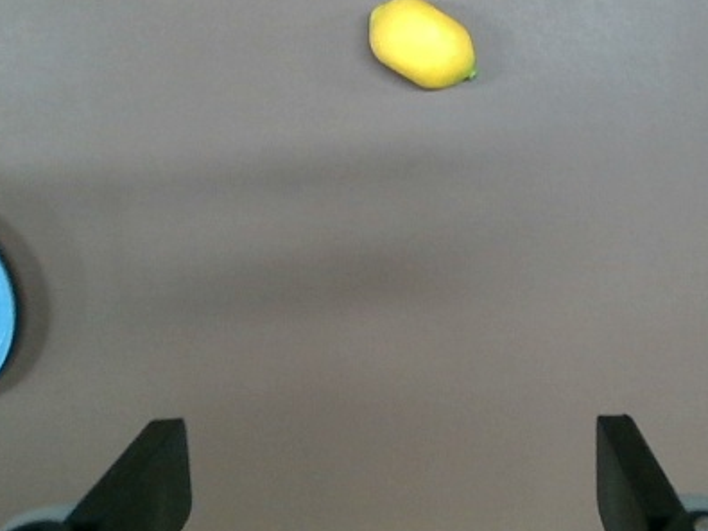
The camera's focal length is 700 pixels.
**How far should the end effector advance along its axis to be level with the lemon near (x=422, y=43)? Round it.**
Roughly 38 centimetres.

